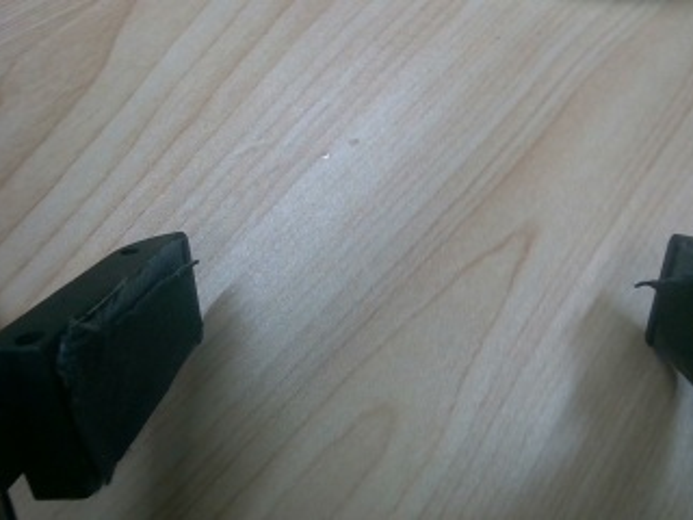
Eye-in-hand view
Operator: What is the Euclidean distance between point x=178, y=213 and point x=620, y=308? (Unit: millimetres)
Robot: ~100 mm
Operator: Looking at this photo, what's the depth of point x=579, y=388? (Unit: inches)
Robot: ~3.6 in
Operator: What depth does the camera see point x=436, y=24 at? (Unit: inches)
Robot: ~5.2 in
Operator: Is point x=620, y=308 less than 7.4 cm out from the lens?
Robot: No
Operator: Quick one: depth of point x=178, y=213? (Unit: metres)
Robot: ~0.111 m
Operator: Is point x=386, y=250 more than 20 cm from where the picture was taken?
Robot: No
